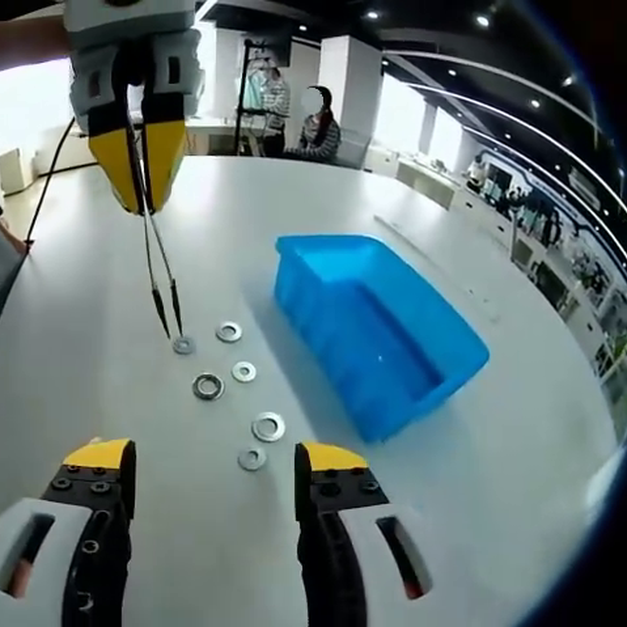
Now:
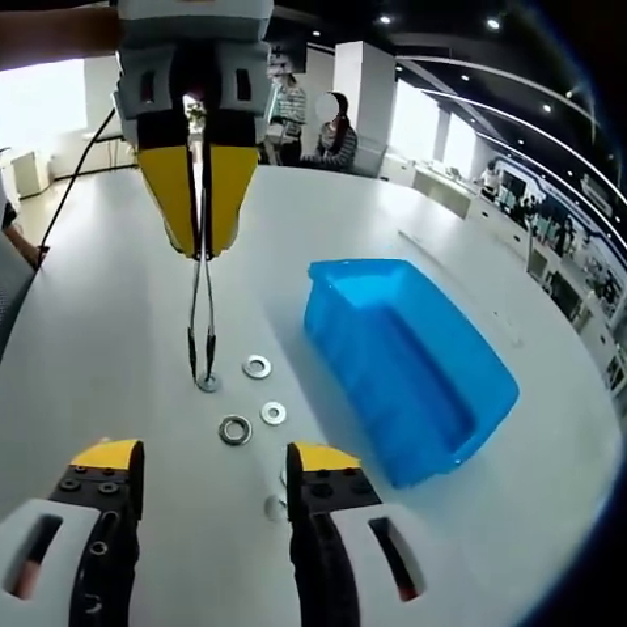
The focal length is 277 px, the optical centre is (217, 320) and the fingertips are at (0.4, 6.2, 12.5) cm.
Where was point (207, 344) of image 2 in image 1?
[172, 297]
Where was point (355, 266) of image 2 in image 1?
[324, 241]
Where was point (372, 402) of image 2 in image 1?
[340, 363]
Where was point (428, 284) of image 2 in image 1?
[397, 260]
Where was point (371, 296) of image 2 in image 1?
[341, 271]
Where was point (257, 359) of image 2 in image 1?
[229, 325]
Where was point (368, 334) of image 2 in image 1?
[337, 304]
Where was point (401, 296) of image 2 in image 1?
[370, 271]
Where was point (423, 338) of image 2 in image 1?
[393, 310]
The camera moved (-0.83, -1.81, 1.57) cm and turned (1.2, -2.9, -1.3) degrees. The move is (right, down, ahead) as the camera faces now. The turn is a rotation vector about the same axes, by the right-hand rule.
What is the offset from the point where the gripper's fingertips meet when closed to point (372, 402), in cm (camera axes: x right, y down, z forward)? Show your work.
In image 1: (340, 363)
Lens distortion: too large to triangulate
Depth by eye ≈ 14.3 cm
Right of the camera ≈ 9.3 cm
Down from the camera ≈ 5.0 cm
From the fingertips = (right, down, depth) - fingertips = (9.3, 5.0, 14.3) - (0.4, 6.2, 12.5) = (8.9, -1.2, 1.8) cm
Between the fingers? no
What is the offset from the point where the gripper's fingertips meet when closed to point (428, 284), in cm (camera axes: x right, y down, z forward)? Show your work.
In image 1: (397, 260)
Lens distortion: too large to triangulate
Depth by eye ≈ 19.3 cm
Right of the camera ≈ 18.8 cm
Down from the camera ≈ -3.2 cm
From the fingertips = (right, down, depth) - fingertips = (18.8, -3.2, 19.3) - (0.4, 6.2, 12.5) = (18.4, -9.4, 6.8) cm
Between the fingers? no
